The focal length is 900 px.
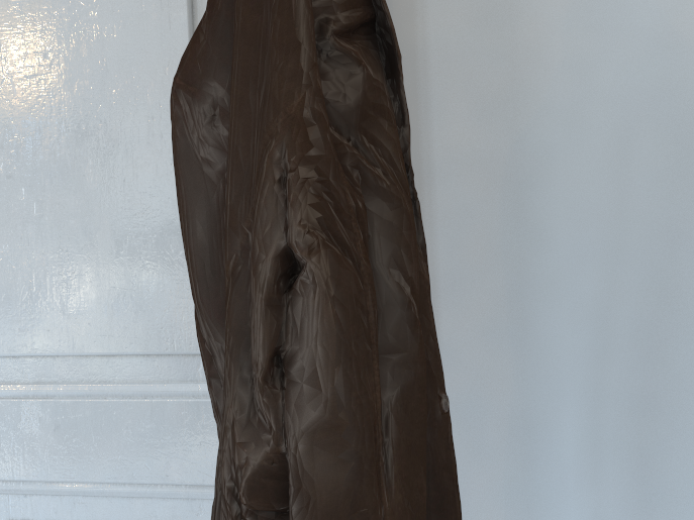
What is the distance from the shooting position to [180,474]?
1.15 meters

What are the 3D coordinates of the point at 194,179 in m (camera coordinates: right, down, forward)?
(-0.14, -0.07, 0.81)

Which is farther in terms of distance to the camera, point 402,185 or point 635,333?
point 635,333

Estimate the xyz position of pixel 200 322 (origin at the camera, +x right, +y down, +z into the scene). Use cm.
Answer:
(-13, 6, 82)

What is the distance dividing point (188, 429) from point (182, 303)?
16cm

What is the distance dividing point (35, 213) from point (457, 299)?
0.56 meters

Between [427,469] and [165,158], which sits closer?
[427,469]

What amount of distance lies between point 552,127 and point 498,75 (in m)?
0.09

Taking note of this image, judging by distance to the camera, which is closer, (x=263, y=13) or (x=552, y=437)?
(x=263, y=13)

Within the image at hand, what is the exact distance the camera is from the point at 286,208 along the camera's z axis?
67 cm

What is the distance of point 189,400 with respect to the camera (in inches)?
44.9

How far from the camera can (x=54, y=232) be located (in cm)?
116

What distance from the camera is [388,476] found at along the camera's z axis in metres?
0.70

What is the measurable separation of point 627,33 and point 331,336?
657 millimetres

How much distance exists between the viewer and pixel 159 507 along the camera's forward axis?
1164 millimetres

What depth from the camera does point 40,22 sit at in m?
1.15

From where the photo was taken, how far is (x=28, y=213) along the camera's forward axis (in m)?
1.16

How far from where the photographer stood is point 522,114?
1.13 meters

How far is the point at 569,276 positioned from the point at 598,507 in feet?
0.96

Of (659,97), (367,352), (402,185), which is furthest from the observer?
(659,97)

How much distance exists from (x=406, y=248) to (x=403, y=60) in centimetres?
48

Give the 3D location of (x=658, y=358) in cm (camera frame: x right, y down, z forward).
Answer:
(38, 12, 112)

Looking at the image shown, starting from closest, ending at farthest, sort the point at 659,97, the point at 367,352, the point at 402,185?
the point at 367,352 → the point at 402,185 → the point at 659,97
